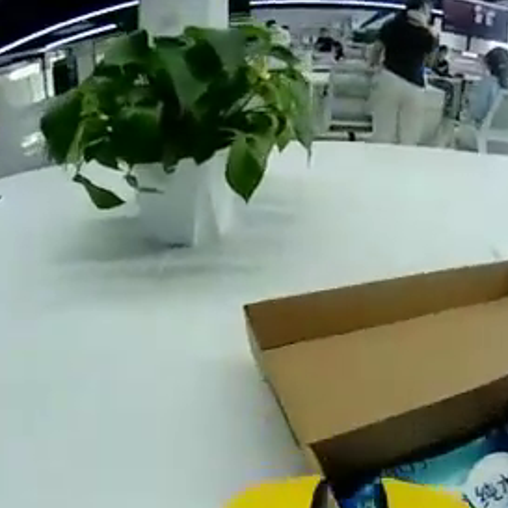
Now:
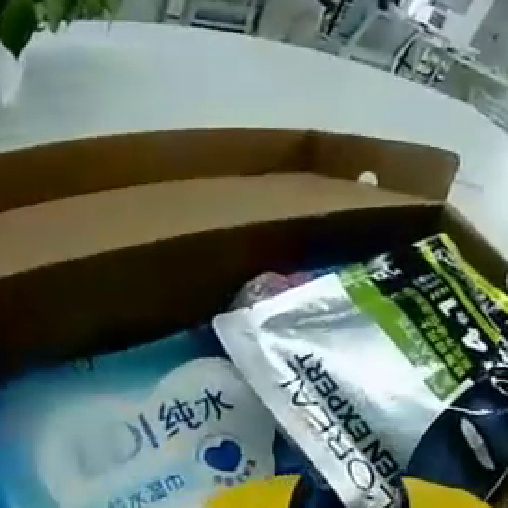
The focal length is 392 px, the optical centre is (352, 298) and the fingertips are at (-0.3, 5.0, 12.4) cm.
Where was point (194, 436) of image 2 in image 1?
[499, 505]
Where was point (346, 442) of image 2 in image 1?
out of view
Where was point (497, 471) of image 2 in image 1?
out of view
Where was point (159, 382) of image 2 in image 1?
[469, 472]
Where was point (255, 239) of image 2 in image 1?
out of view
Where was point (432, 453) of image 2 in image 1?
out of view
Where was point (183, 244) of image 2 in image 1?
[499, 381]
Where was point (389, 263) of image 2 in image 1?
out of view
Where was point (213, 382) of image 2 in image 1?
[505, 469]
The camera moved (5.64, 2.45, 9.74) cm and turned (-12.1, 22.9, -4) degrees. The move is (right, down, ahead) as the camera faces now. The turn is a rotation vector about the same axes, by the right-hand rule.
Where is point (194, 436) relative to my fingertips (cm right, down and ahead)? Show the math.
Same point in image 1: (499, 505)
Lens distortion: too large to triangulate
Estimated depth ≈ 14.3 cm
Right of the camera ≈ -6.4 cm
Down from the camera ≈ 5.6 cm
Offset = (right, down, depth) - fingertips = (-6.4, 5.6, 14.3) - (-0.3, 5.0, 12.4) = (-6.1, 0.6, 1.9) cm
Between the fingers? no
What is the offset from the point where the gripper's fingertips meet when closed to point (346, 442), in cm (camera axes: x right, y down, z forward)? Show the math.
Same point in image 1: out of view, so can't triangulate
Estimated depth ≈ 13.0 cm
Right of the camera ≈ -0.2 cm
Down from the camera ≈ 5.0 cm
Offset = (right, down, depth) - fingertips = (-0.2, 5.0, 13.0) - (-0.3, 5.0, 12.4) = (0.1, 0.0, 0.6) cm
Between the fingers? maybe
